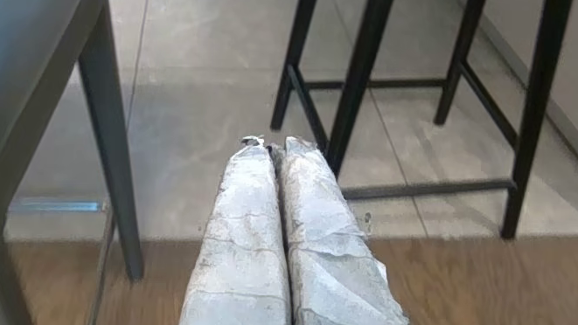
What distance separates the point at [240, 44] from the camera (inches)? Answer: 65.3 inches
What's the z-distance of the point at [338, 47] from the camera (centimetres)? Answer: 170.8 centimetres
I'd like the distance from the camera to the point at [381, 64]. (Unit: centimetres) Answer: 165.8 centimetres
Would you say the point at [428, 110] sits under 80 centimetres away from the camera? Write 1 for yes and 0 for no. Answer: 0
